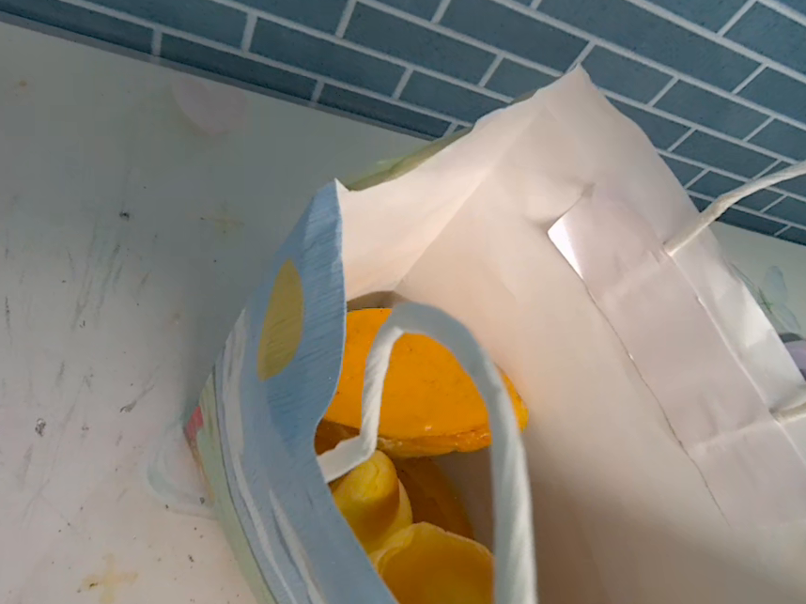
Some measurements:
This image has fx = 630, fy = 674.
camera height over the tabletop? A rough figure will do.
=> around 0.39 meters
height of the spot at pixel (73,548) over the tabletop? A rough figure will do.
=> around 0.00 meters
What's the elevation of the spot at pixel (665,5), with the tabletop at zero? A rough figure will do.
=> around 0.18 meters
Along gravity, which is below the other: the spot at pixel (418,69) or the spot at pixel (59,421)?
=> the spot at pixel (59,421)
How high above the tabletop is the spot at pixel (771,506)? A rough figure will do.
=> around 0.26 meters
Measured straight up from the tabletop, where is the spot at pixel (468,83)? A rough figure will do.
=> around 0.06 meters
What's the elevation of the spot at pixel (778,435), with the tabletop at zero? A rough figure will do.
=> around 0.27 meters
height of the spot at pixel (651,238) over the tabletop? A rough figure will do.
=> around 0.28 meters
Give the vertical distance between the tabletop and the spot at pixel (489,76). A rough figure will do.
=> around 0.07 meters
